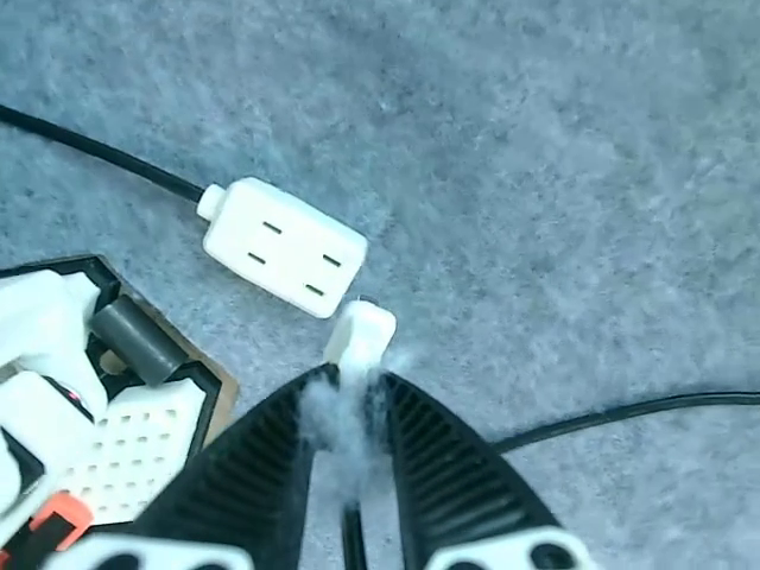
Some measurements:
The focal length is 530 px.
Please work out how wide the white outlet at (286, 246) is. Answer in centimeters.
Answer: I'd estimate 3.2 centimeters.
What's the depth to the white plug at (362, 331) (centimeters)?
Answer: 12.6 centimeters from the camera.
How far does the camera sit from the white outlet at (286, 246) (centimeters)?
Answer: I'd say 17.4 centimeters.
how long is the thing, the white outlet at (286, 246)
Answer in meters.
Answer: It measures roughly 0.057 meters.
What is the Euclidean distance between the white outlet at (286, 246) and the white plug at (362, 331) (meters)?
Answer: approx 0.060 meters
